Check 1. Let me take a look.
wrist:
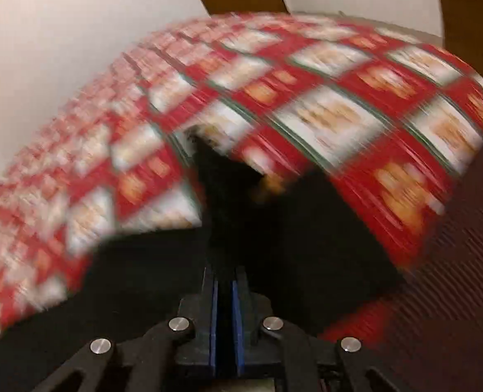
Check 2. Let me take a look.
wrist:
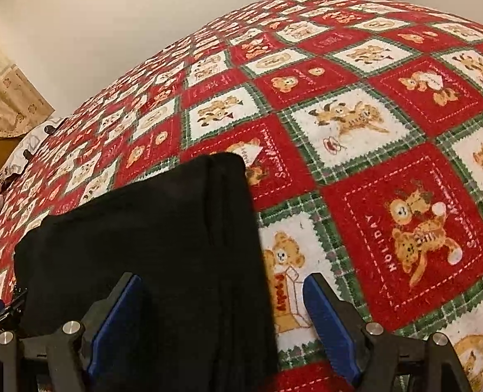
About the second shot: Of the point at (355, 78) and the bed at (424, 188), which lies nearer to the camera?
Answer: The bed at (424, 188)
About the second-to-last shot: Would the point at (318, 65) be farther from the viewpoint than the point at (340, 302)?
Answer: Yes
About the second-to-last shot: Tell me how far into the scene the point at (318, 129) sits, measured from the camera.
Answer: 24.6cm
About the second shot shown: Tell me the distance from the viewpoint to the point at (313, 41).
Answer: 32.6cm
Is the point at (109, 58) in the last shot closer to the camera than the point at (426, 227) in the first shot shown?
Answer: No
